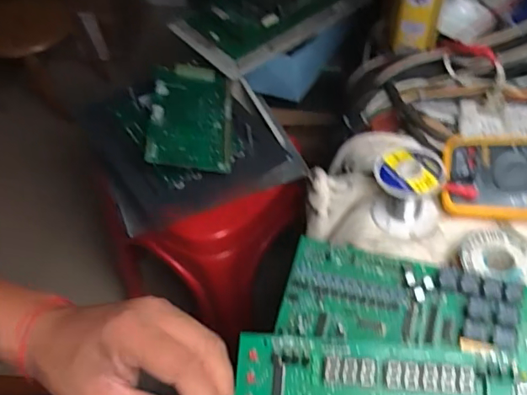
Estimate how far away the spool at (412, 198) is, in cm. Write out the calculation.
Opposite edges: (407, 147), (407, 239)
True size ≈ 9.1 cm
Size in the image = 239 - 147 = 92 px
Focal length ≈ 510 px
Distance from the camera = focal length × true size / size in the image = 510 × 9.1 / 92 = 50.4 cm
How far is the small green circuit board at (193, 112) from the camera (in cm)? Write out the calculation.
Opposite edges: (188, 63), (188, 169)
True size ≈ 15.9 cm
Size in the image = 169 - 63 = 106 px
Distance from the camera = focal length × true size / size in the image = 510 × 15.9 / 106 = 76.5 cm
